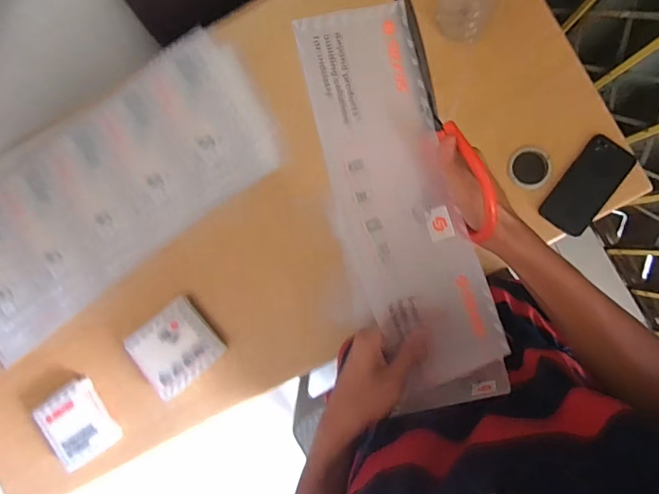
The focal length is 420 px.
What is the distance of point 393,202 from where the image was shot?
357 millimetres

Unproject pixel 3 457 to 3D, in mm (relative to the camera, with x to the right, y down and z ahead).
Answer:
(-575, 371, 769)

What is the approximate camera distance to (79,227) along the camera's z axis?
0.739m

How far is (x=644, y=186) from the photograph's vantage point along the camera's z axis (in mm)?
629

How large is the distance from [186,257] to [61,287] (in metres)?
0.234

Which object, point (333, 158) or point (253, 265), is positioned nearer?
point (333, 158)

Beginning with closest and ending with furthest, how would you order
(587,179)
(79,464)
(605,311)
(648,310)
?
(605,311) < (587,179) < (79,464) < (648,310)

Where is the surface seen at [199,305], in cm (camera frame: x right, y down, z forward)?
(-21.9, 9.8, 71.6)

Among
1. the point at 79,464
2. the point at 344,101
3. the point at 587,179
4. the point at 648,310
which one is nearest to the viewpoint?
the point at 344,101

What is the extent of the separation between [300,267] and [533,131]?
442 millimetres

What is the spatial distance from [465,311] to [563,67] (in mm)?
493

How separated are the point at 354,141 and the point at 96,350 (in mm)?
629

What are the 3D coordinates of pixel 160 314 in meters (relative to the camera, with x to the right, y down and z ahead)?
(-0.276, 0.110, 0.696)

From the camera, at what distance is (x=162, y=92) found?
2.348 feet

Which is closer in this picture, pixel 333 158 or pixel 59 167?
pixel 333 158

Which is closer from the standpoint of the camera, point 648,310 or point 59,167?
point 59,167

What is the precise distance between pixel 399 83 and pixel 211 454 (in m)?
2.053

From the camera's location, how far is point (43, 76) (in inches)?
37.10

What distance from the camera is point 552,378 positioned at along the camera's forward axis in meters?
0.370

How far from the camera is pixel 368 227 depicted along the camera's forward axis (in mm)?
350

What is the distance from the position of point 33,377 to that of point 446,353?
75.1 centimetres

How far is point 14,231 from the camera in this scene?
0.744 meters

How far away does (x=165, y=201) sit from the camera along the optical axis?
0.713 meters
